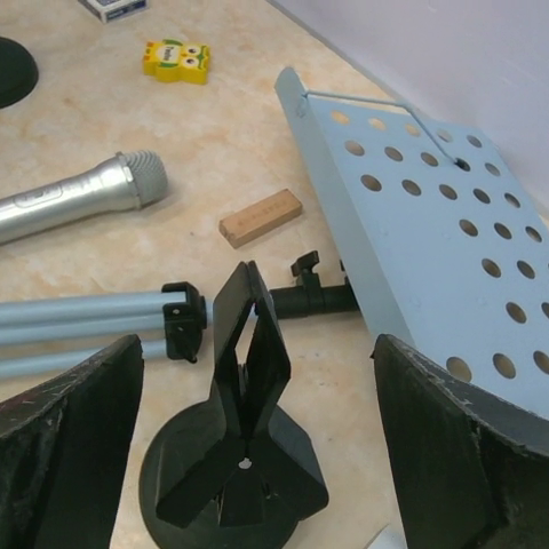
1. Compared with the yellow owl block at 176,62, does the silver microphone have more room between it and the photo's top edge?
yes
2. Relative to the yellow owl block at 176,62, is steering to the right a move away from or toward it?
away from
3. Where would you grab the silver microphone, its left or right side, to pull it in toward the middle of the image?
right
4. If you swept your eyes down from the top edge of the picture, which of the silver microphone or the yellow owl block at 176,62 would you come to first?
the yellow owl block
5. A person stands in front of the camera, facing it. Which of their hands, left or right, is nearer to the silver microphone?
right
